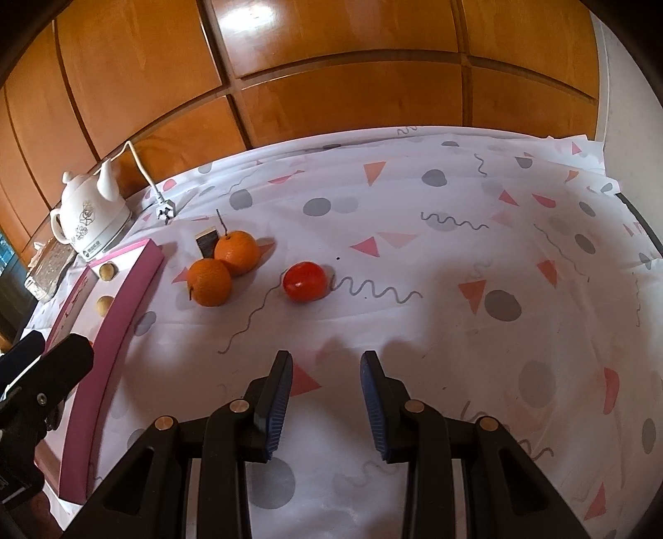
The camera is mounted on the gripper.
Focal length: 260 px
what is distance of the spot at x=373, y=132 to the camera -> 34.3cm.
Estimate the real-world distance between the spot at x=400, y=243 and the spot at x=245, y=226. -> Roughly 16.6cm.
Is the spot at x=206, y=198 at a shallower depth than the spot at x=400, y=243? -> Nope
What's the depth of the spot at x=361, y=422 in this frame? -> Looks like 12.3cm.
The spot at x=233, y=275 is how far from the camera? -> About 21.2cm from the camera.
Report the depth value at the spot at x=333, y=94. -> Roughly 31.7cm.
